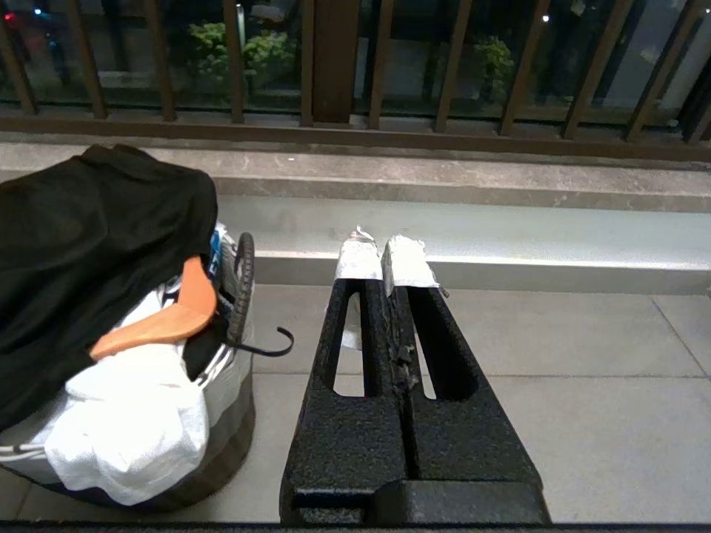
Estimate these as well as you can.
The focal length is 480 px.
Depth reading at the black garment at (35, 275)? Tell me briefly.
The black garment at (35, 275) sits about 45.3 cm away.
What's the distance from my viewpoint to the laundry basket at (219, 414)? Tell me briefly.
It's about 50.4 cm away.
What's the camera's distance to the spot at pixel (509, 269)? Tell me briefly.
It's 99.4 cm away.
